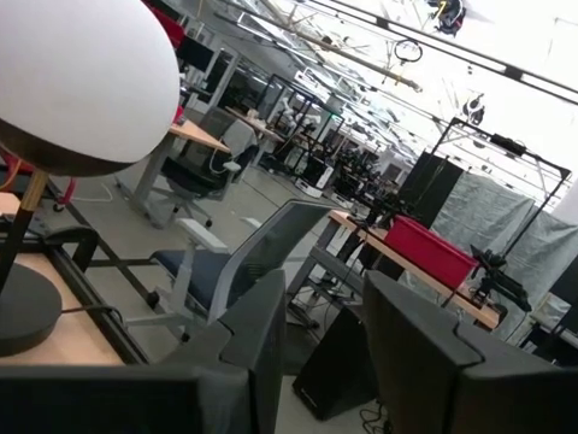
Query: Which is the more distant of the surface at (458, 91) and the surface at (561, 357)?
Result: The surface at (458, 91)
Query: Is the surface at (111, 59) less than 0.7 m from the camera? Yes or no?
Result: Yes
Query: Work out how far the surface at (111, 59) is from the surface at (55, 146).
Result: 0.09 m
